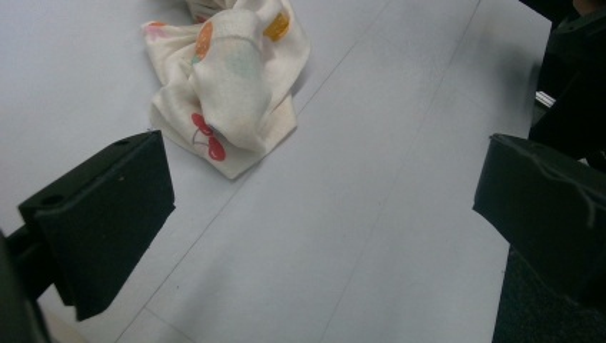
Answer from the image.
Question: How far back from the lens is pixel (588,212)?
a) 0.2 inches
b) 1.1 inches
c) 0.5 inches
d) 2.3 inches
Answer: d

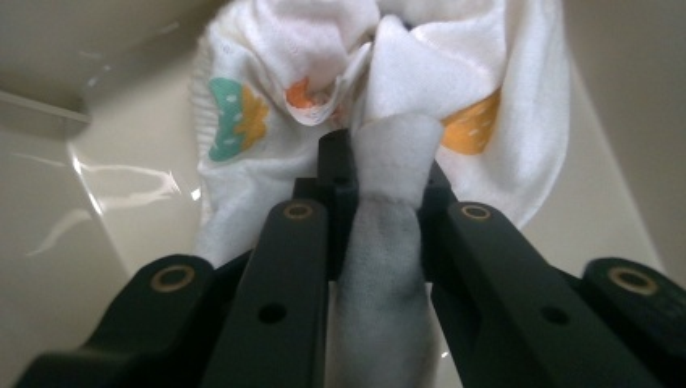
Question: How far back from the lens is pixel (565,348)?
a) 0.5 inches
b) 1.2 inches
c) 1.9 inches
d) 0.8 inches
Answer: c

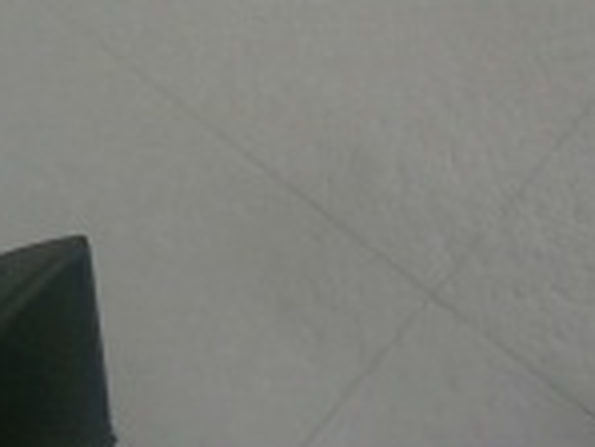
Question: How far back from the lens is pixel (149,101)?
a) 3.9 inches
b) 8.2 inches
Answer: b

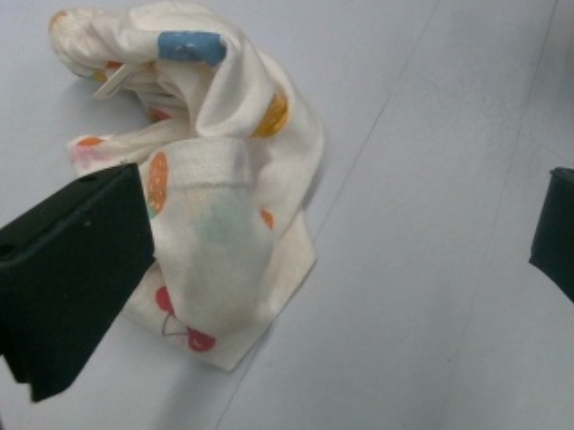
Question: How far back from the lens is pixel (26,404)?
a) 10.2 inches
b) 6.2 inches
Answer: b

